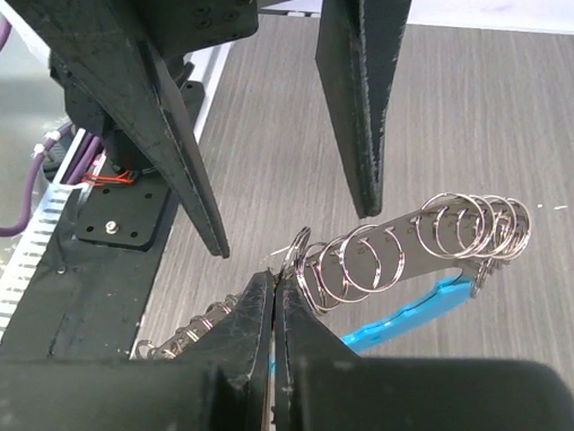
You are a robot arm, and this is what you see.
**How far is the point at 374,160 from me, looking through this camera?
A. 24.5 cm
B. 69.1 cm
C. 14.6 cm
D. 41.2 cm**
C

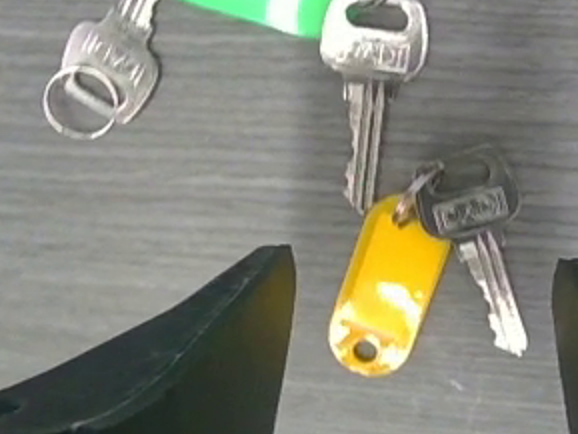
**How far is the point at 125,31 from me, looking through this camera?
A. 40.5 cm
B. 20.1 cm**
B

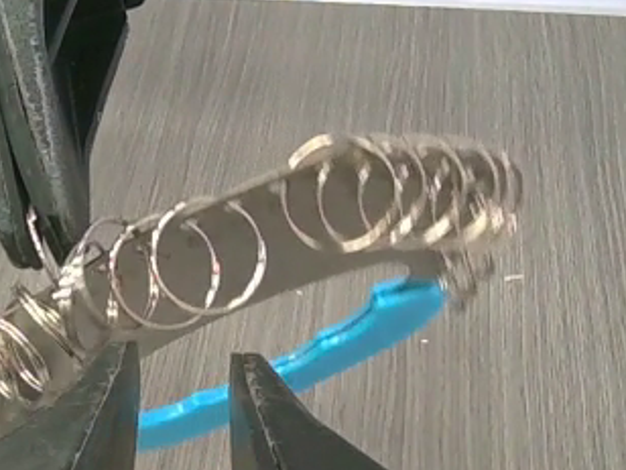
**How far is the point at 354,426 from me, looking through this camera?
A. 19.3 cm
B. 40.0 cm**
B

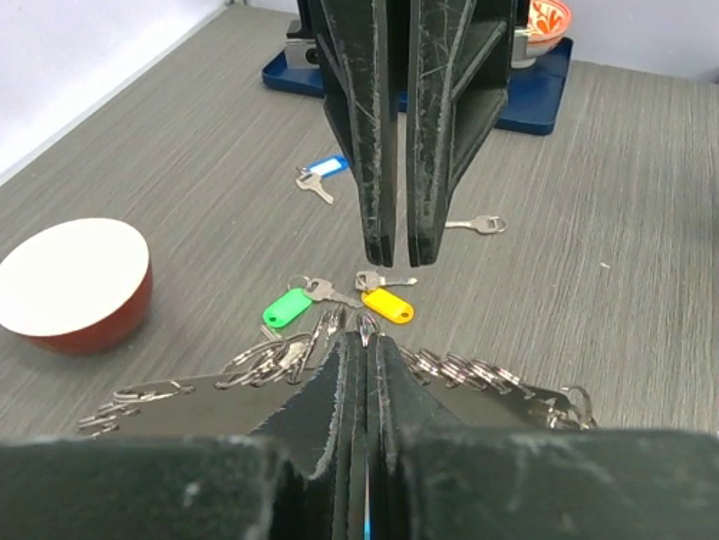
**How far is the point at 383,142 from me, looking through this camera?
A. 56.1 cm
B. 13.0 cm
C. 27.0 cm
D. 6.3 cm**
B

